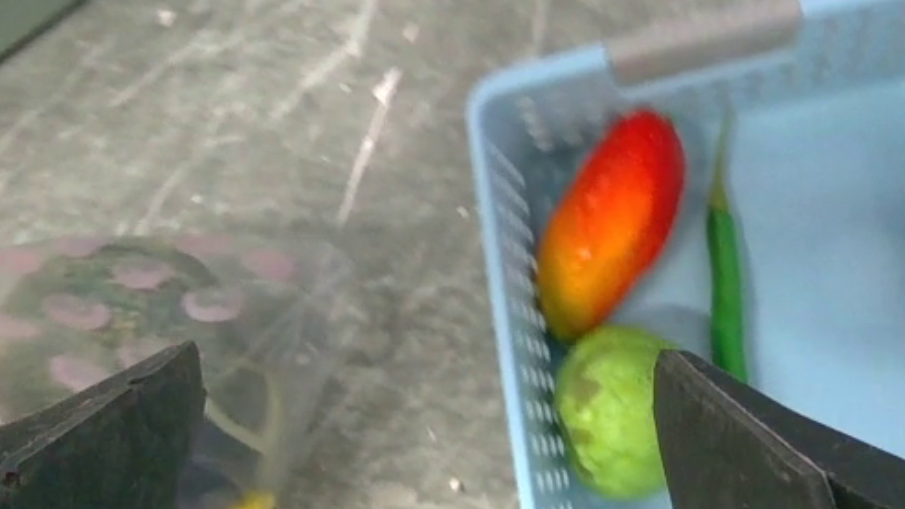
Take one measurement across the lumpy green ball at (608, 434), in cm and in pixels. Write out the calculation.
True size: about 7.0 cm
Edges: (604, 494), (617, 325)
Size in pixels = sqrt((617 - 604)^2 + (494 - 325)^2) = 169 px
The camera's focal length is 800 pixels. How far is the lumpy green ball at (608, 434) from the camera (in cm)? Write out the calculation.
Distance from the camera = focal length * true size / size in pixels = 800 * 7.0 / 169 = 33.1 cm
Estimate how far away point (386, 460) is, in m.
0.422
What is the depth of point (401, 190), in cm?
45.4
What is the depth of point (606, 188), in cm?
36.2
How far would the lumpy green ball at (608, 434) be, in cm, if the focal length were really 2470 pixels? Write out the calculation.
Distance from the camera = focal length * true size / size in pixels = 2470 * 7.0 / 169 = 102.3 cm
